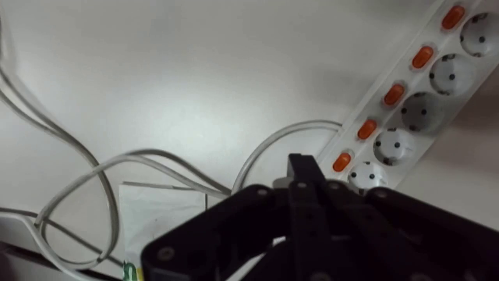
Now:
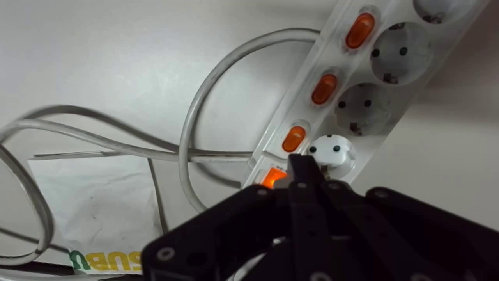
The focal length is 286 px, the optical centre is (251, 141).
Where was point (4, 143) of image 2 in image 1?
[105, 170]
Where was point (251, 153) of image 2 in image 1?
hidden
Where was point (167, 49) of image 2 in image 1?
[237, 122]
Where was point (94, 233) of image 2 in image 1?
hidden
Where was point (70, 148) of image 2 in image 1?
[151, 180]
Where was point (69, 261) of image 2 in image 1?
[121, 272]
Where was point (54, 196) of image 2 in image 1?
[129, 215]
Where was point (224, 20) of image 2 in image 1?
[279, 109]
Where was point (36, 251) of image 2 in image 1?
[97, 259]
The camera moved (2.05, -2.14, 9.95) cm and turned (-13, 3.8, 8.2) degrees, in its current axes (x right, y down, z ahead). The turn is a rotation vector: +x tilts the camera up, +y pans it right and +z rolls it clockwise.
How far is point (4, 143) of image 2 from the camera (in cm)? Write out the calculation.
In image 1: (105, 170)
Lens distortion: small
Without the rotation = (105, 170) rotated by (13, -3.8, -8.2) degrees = (82, 128)
Disparity in x = 82 - 4 = 78 px
Pixels from centre = 82 - 251 = -169 px
Depth = (focal length * move right - pixels from centre * move ahead) / disparity = (286 * 2.05 - (-169) * 9.95) / 78 = (586.3 - (-1681.55)) / 78 = 2267.85 / 78 = 29.1 cm
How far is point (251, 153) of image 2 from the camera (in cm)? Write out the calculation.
In image 1: hidden, so can't triangulate
Depth ≈ 27.5 cm
